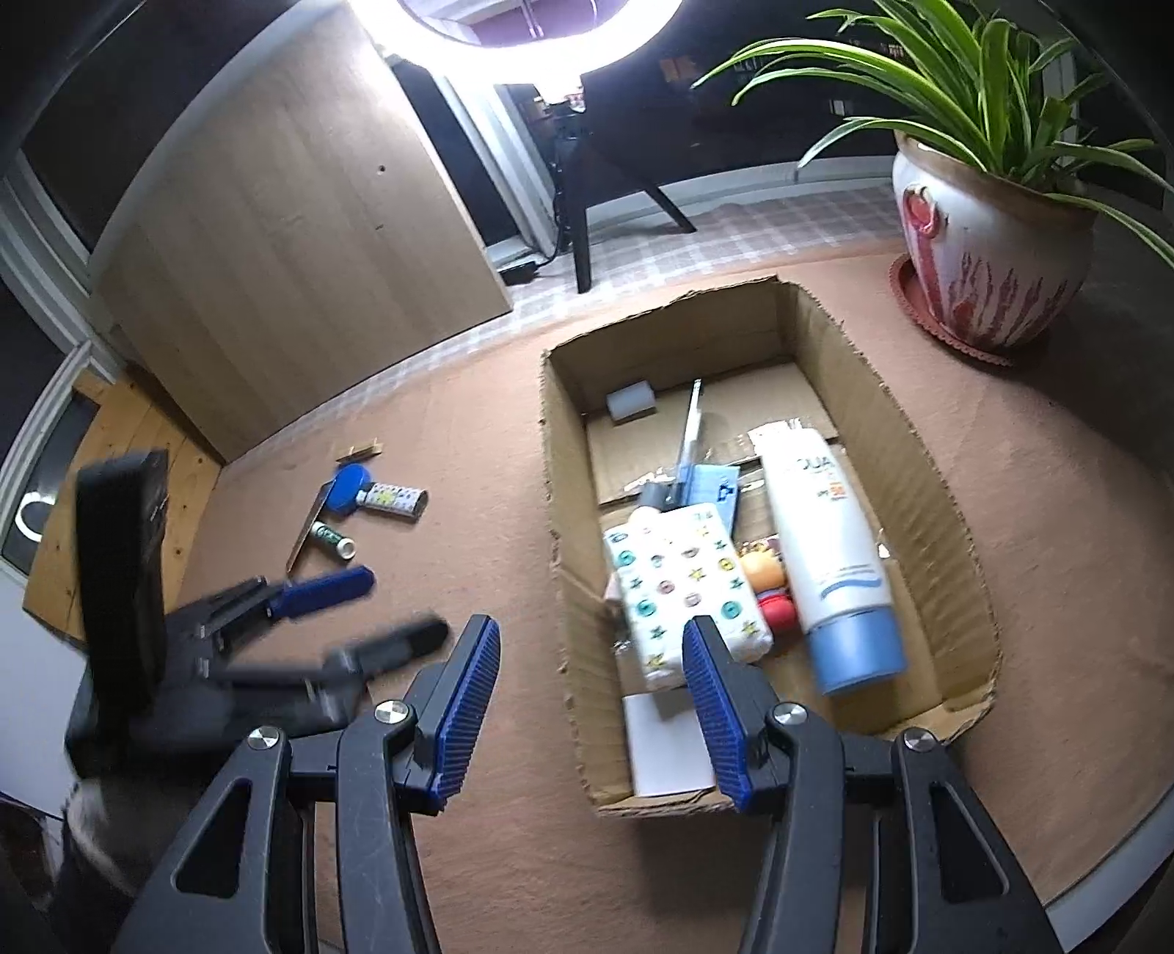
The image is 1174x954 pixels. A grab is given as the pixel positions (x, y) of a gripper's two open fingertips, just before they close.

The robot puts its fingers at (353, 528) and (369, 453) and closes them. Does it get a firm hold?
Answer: No

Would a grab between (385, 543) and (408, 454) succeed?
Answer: No

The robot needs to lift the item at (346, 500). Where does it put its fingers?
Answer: [[352, 520], [370, 460]]

